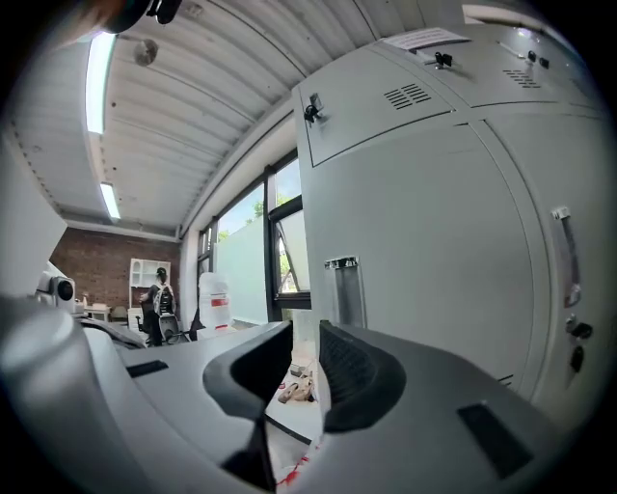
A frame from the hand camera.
Going straight from the handle seen at (344, 287) to the spot at pixel (293, 223) covers 1.24m.
Going straight from the spot at pixel (424, 156) to the spot at pixel (314, 133) covers 0.22m.
Going straight from the spot at pixel (175, 285) to the spot at pixel (198, 234) covers 1.36m.
